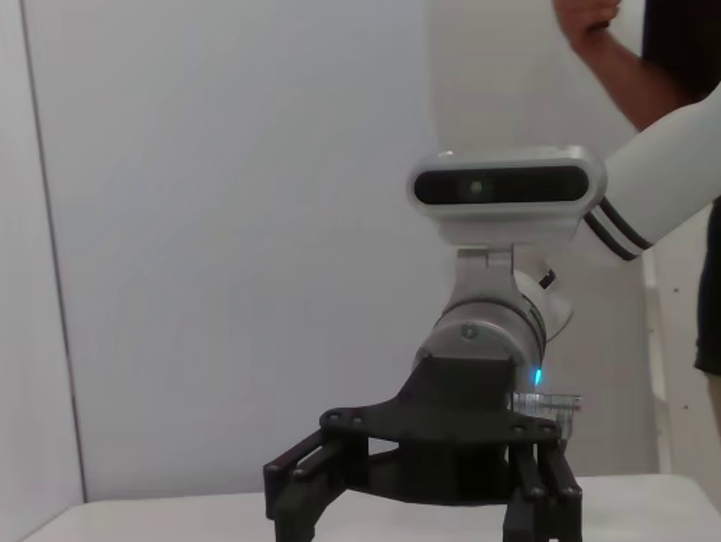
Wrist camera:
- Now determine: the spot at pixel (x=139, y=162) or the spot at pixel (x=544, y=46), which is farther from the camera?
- the spot at pixel (x=544, y=46)
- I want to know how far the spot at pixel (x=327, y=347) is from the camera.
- about 854 millimetres
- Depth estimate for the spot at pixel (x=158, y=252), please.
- about 854 millimetres
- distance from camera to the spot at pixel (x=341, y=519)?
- about 750 millimetres
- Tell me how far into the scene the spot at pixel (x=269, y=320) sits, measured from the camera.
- about 855 millimetres
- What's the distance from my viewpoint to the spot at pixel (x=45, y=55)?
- about 844 millimetres
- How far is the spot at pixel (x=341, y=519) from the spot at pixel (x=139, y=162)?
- about 385 millimetres
